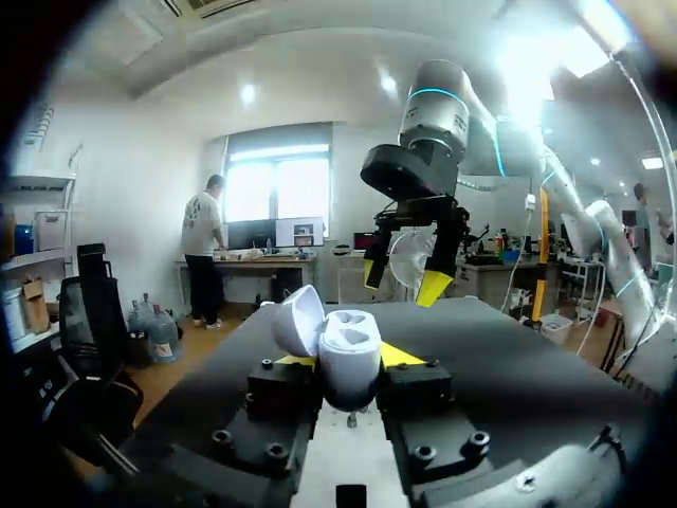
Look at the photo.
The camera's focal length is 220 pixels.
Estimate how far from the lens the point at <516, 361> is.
Approximately 10.5 inches.

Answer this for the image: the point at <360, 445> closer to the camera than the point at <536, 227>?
Yes

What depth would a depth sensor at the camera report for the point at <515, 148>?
It's 9.0 inches away.

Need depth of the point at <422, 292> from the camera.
Looks like 8.0 inches.

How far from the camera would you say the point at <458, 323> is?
The depth is 18.4 inches.

